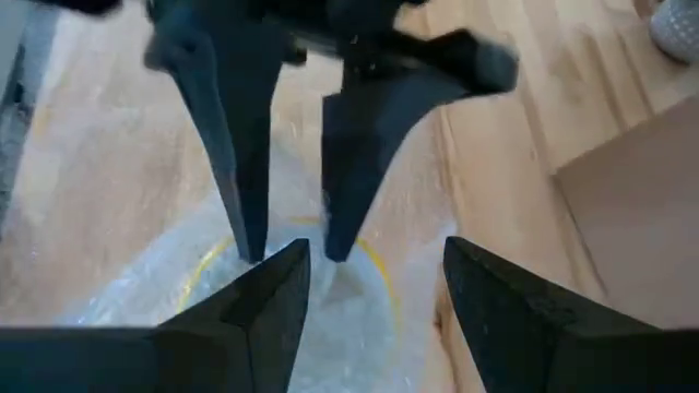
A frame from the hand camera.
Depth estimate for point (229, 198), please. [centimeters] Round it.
12 cm.
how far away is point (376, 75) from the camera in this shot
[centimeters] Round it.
14 cm.
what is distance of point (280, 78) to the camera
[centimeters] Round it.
30 cm.
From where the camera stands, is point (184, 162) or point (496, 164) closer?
Point (184, 162).
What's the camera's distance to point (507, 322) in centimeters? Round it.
7 cm.
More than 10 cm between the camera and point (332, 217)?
Yes.
